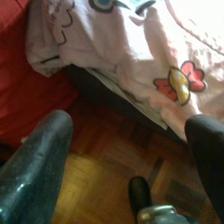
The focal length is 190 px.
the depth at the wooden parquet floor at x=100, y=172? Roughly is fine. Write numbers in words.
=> Six hundred seventy-four millimetres.
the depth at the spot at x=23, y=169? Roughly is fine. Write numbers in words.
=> Fifty-eight millimetres.
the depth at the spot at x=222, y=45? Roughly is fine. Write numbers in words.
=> Two hundred seventy-eight millimetres.
